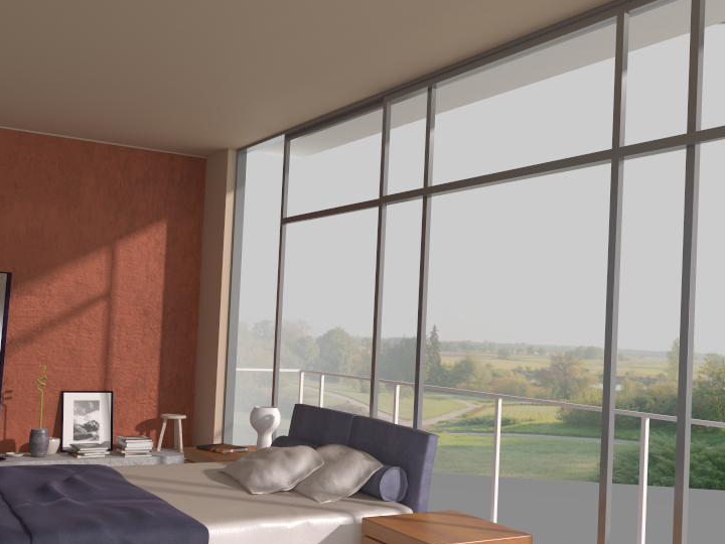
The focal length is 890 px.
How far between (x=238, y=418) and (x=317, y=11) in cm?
2196

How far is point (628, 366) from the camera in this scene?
24.1m

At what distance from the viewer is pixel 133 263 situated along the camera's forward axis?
341 inches

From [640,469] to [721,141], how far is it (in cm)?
2131

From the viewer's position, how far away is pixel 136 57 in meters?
5.82

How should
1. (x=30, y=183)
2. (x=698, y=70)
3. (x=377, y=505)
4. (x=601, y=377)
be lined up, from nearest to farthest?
(x=698, y=70) → (x=377, y=505) → (x=30, y=183) → (x=601, y=377)

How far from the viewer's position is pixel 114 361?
8527 mm

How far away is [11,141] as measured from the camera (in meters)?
8.16

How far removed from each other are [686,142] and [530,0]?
1.11 meters

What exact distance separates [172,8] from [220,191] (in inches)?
152

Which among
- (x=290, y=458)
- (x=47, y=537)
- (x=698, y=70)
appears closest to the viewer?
(x=47, y=537)

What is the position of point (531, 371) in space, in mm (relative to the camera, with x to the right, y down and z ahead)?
(4677, 2749, 24484)

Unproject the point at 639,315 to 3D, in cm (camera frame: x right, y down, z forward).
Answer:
(759, 120, 2410)

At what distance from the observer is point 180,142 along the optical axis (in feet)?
27.6

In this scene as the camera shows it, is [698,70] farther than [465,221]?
No

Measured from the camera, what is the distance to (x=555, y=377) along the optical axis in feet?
79.9

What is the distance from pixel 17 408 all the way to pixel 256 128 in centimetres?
330

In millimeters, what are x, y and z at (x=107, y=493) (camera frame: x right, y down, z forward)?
(-1300, 1128, 4574)

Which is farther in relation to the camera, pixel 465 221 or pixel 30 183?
pixel 465 221

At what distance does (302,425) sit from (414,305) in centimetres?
1920

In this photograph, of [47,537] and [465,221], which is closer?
[47,537]

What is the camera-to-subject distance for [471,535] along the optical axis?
4.04 metres

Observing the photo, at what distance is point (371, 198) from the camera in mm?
25603
